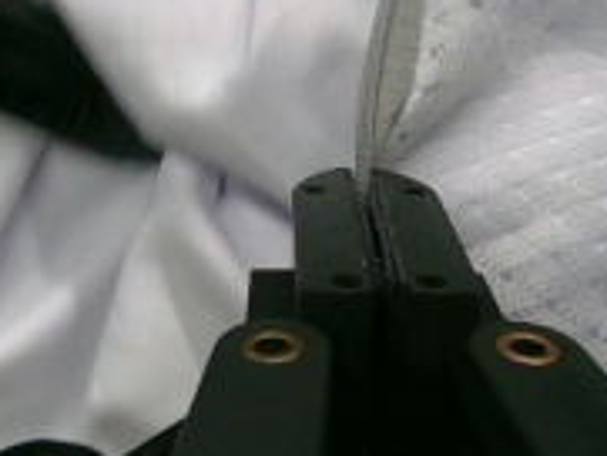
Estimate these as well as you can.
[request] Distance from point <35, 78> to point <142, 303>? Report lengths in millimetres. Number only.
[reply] 52
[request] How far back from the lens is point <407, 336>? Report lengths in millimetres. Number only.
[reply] 79
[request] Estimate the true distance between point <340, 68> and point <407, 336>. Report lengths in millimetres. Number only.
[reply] 81
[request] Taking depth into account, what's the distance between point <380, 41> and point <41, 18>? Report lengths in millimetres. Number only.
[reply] 69
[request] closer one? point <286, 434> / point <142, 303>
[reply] point <286, 434>
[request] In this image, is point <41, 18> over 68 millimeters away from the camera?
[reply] Yes
